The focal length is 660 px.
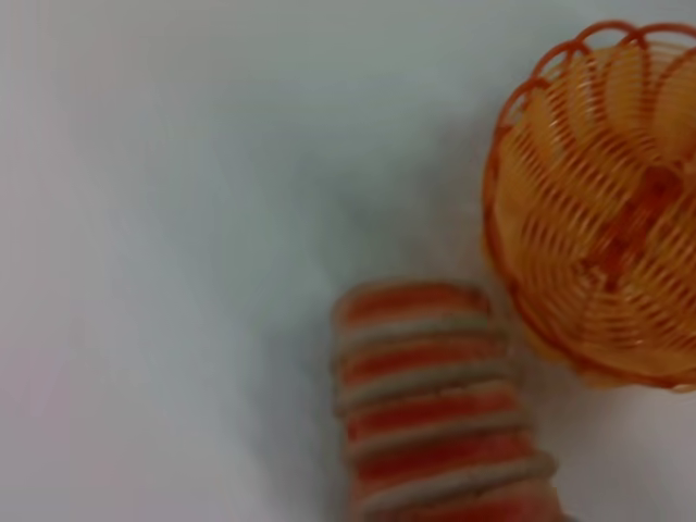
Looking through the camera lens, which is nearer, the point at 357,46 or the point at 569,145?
the point at 569,145

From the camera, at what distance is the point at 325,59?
312 mm

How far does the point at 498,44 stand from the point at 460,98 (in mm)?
45

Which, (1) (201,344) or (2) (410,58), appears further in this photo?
(2) (410,58)

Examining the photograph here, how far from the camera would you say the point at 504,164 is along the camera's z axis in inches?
9.74

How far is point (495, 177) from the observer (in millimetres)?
240

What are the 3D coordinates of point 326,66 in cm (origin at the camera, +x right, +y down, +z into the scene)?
(-0.6, -9.2, 30.9)

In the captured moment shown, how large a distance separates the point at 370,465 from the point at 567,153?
6.43 inches

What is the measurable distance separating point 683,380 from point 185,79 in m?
0.23

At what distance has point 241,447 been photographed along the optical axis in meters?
0.22

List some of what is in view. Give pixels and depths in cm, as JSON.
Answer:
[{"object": "basket", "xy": [604, 228], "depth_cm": 26.8}, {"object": "bread", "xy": [435, 404], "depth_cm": 20.0}]

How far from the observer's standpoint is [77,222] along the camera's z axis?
250 mm

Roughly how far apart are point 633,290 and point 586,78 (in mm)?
92

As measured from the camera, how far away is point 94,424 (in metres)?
0.22

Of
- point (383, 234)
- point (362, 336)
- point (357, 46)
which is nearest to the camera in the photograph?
point (362, 336)

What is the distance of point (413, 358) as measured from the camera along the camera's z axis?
207 mm

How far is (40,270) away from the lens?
23.8 cm

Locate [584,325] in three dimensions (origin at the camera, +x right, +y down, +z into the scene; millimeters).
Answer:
(89, 23, 244)
